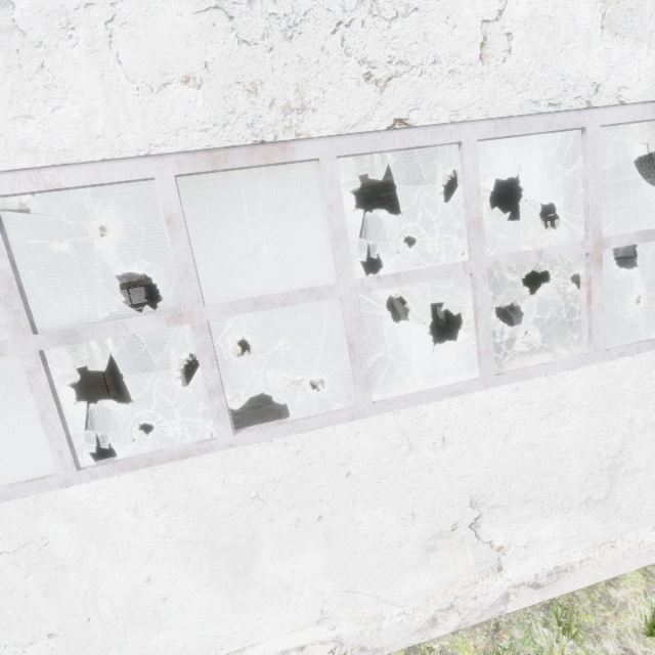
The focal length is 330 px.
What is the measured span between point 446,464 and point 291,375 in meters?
10.9

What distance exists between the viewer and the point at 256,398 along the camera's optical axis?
11.7 meters

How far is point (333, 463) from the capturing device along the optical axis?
3113 millimetres

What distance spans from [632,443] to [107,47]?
6.17m

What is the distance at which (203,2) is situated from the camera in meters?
2.43

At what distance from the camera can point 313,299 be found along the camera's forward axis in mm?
2902

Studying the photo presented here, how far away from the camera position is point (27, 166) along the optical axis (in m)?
2.39

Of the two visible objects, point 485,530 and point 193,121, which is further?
point 485,530

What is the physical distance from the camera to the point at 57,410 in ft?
8.82

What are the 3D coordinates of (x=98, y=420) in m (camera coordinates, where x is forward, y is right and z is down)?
(8.92, -6.23, 2.52)

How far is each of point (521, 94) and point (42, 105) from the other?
3.85 metres

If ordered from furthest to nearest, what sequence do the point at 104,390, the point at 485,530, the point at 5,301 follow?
the point at 104,390, the point at 485,530, the point at 5,301

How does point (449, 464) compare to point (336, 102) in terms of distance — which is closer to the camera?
point (336, 102)

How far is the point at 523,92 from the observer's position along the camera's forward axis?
9.57ft

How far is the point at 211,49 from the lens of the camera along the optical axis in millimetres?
2477

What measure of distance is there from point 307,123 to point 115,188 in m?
7.83

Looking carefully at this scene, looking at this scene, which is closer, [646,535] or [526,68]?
[526,68]

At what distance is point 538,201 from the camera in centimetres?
1630

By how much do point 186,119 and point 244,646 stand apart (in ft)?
15.8

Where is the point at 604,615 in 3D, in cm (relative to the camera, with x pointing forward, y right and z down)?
(355, 300, 313)

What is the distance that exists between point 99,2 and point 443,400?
4.19 metres

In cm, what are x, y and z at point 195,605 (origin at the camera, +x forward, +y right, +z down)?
(309, -124, 262)

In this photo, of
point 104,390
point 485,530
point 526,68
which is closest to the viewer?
point 526,68
